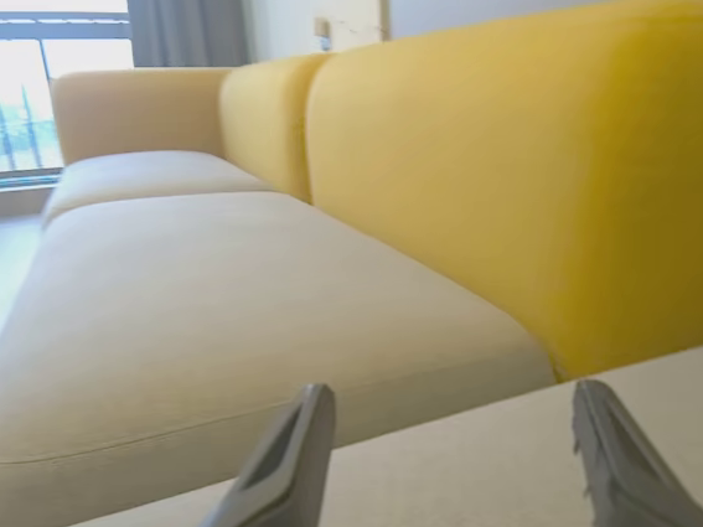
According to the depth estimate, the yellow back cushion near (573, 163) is 60.2 centimeters from the camera.
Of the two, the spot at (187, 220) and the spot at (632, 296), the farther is the spot at (187, 220).
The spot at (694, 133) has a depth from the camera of 54.9 centimeters.
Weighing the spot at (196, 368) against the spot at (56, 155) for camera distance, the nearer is the spot at (196, 368).
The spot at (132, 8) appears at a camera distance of 312.8 centimeters.
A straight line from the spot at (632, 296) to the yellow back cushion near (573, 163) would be 15.0 centimeters long.
